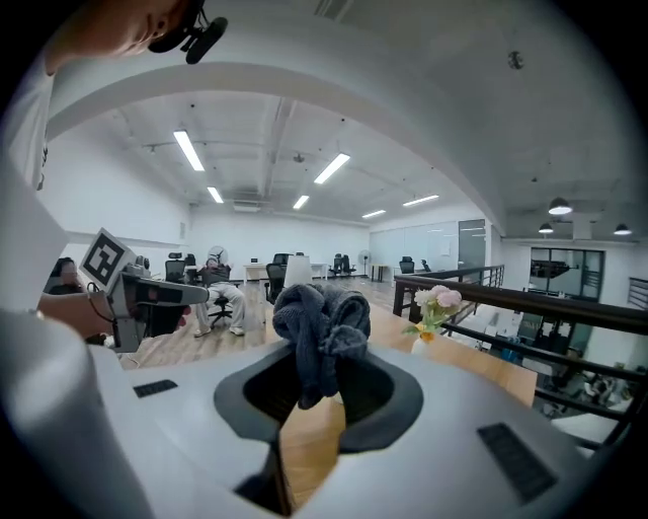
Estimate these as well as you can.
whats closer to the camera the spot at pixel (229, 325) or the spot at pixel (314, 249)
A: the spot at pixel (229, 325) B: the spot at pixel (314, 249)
A
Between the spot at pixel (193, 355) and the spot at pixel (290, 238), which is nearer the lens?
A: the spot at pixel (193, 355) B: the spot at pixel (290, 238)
A
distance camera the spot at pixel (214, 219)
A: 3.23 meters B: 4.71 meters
B
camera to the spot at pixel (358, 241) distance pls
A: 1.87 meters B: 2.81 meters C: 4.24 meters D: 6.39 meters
D
